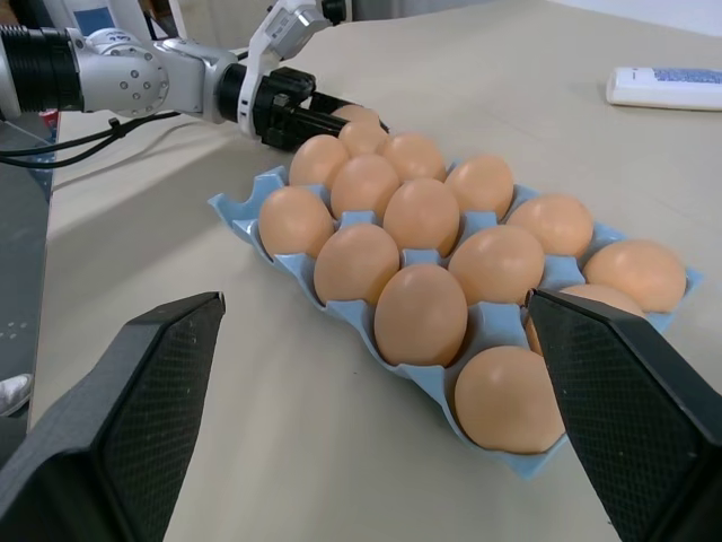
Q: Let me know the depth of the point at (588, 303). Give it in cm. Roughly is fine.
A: 9 centimetres.
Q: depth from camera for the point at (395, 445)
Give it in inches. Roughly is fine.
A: About 8 inches from the camera.
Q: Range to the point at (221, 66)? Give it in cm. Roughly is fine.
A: It's 36 centimetres away.
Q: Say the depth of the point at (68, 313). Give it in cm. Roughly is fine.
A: Approximately 27 centimetres.
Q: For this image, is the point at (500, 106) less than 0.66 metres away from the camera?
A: yes
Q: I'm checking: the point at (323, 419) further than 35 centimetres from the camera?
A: no
